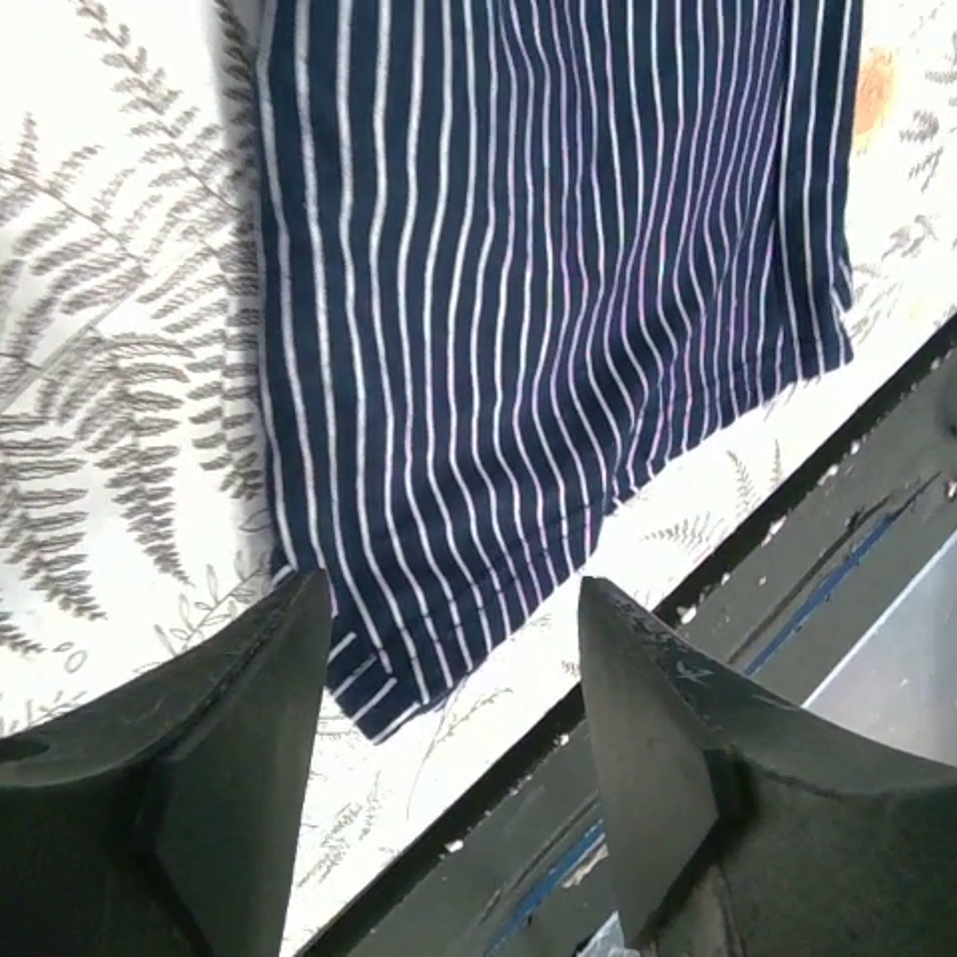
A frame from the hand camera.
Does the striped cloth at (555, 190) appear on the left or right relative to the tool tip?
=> Right.
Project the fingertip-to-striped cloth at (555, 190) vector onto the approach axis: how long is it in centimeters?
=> About 9.4 centimetres.
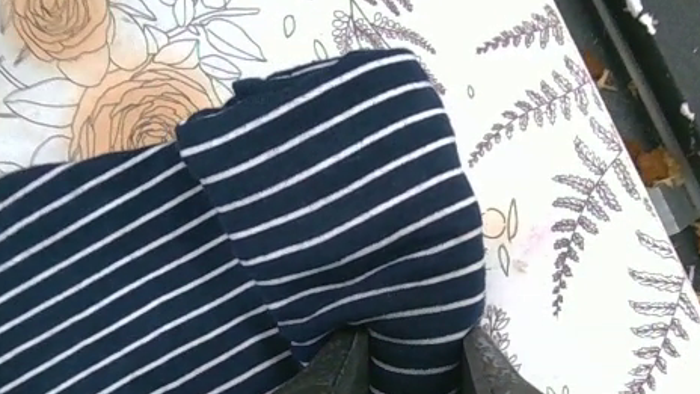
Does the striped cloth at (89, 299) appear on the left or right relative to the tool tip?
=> Left.
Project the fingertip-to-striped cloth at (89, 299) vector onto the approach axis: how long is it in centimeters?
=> About 1.1 centimetres.
